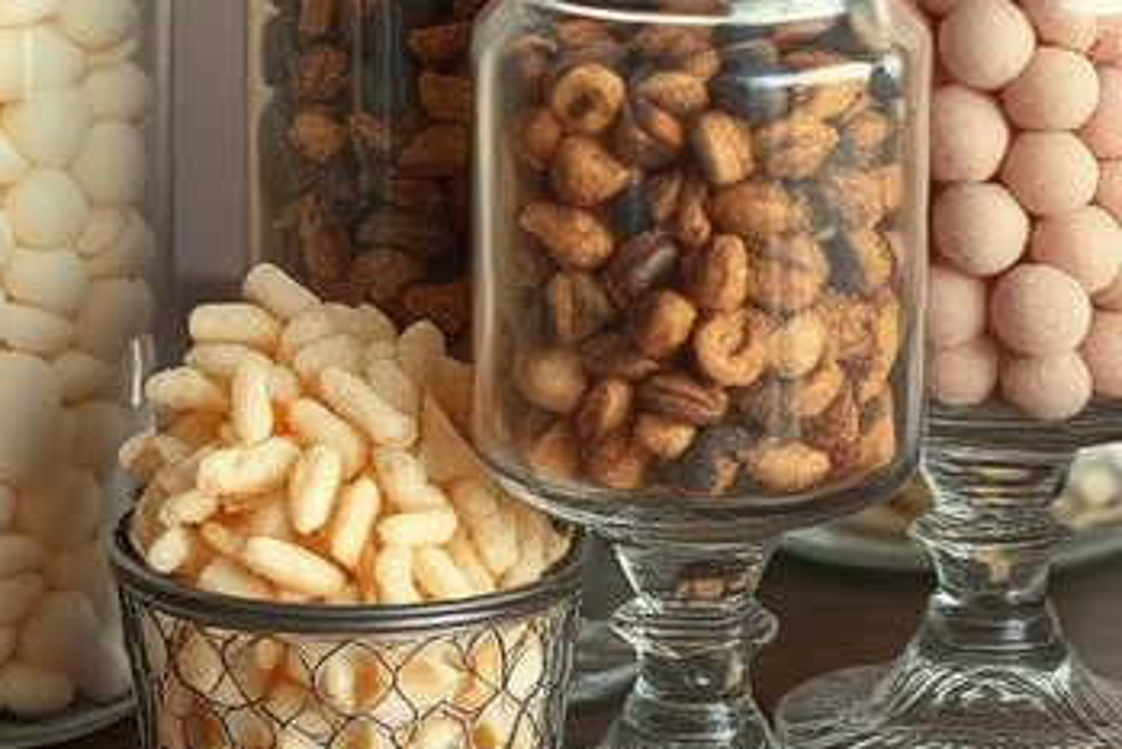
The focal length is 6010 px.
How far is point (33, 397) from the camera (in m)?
1.383
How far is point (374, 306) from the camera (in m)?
1.355
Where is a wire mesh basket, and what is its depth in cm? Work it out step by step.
Location: (348, 728)
Endpoints: (139, 724), (561, 734)
Size in pixels = √((561 - 139)² + (734 - 724)²) = 422 px
Actual size ≈ 9.1 cm
Distance = focal length × actual size / size in pixels = 6010 × 9.1 / 422 = 129.6 cm
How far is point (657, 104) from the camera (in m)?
1.260
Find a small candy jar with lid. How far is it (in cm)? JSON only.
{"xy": [702, 245], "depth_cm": 125.3}
